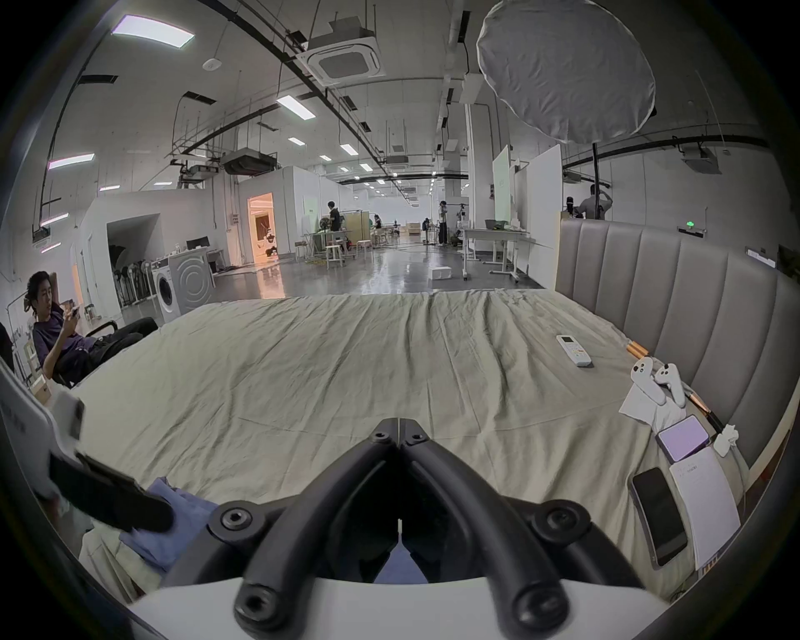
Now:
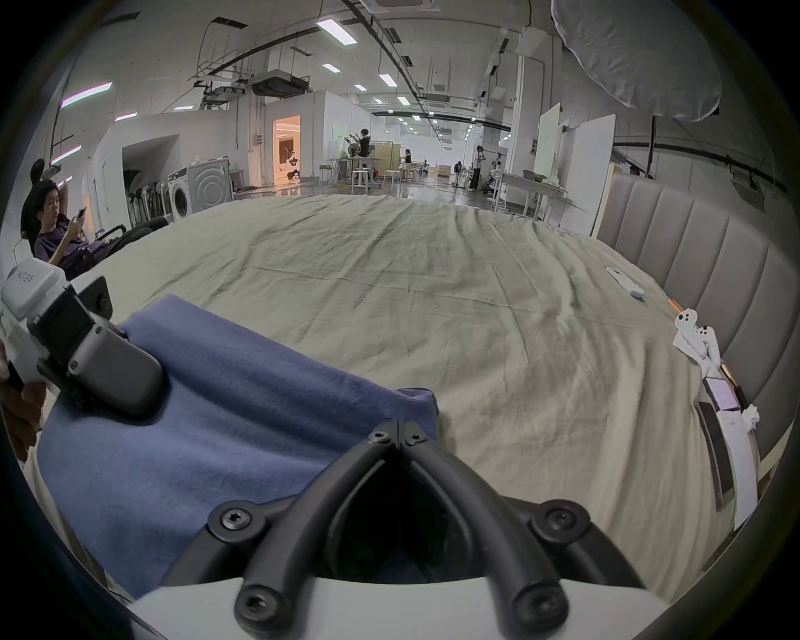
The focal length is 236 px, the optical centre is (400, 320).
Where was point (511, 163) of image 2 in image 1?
[474, 211]
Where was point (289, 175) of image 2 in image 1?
[267, 252]
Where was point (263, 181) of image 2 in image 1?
[243, 261]
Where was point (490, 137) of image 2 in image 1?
[452, 188]
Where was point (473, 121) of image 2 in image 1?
[433, 176]
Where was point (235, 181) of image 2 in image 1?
[216, 262]
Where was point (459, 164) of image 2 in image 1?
[426, 221]
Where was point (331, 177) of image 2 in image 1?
[307, 253]
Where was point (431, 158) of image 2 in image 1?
[400, 217]
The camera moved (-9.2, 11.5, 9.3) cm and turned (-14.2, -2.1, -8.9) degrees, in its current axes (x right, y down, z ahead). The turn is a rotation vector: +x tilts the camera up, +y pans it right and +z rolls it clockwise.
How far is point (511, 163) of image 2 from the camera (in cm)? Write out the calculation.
Same point in image 1: (474, 211)
Lens distortion: too large to triangulate
Depth ~ 425.1 cm
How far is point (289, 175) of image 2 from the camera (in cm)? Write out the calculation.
Same point in image 1: (267, 252)
Lens distortion: too large to triangulate
Depth ~ 586.5 cm
